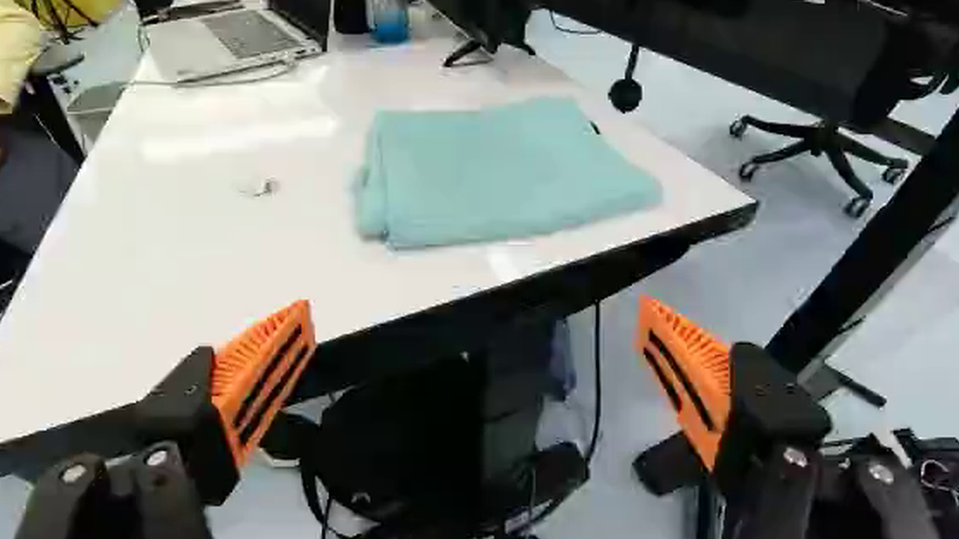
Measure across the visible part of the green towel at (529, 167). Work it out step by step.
Real size ~ 26.9 cm
Endpoints: (353, 184), (626, 159)
Apparent size = sqrt((626 - 353)**2 + (184 - 159)**2) = 274 px
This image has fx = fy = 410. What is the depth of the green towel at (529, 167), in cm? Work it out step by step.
Depth = focal length * real size / apparent size = 410 * 26.9 / 274 = 40.3 cm
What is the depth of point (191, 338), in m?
0.256
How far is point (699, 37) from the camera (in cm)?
53.9
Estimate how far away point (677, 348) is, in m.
0.143
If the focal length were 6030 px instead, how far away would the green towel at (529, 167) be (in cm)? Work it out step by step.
Depth = focal length * real size / apparent size = 6030 * 26.9 / 274 = 592.0 cm
